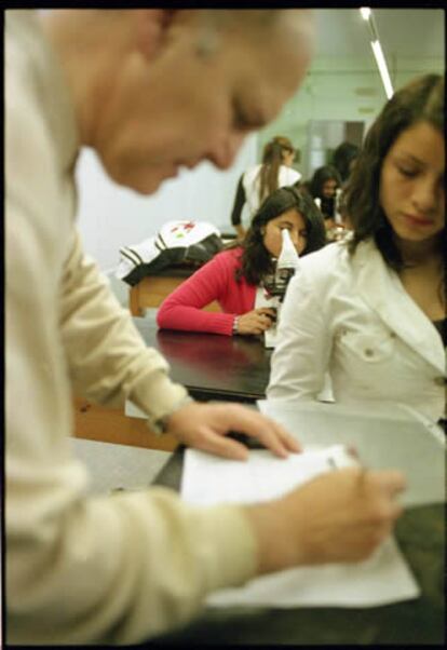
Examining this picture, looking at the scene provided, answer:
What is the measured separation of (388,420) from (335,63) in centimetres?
34

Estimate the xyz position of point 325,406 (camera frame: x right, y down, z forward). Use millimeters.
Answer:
(115, 92, 634)

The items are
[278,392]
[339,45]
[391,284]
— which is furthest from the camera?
[278,392]

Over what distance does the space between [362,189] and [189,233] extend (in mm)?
393

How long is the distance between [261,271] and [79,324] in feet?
2.51

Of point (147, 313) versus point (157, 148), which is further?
point (147, 313)

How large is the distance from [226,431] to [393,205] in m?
0.29

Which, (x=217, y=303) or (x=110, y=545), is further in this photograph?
(x=217, y=303)

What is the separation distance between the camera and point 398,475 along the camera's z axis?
447 mm

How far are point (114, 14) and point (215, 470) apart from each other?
1.33 ft

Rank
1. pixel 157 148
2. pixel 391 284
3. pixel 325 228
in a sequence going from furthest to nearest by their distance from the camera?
pixel 325 228
pixel 391 284
pixel 157 148

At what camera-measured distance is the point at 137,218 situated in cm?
63

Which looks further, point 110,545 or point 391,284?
point 391,284

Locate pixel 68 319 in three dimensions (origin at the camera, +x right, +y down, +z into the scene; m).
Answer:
(-0.17, -0.01, 0.61)

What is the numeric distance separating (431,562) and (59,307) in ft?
1.31

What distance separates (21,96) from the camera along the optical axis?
357 mm

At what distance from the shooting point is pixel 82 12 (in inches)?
16.0

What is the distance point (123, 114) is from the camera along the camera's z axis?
0.41 meters

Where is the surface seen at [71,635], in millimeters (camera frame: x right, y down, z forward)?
(-110, 225, 407)

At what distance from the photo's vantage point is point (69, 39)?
0.39 metres

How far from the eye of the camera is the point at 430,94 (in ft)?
1.59

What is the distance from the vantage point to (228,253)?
1.41m

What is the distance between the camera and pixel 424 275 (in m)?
0.62
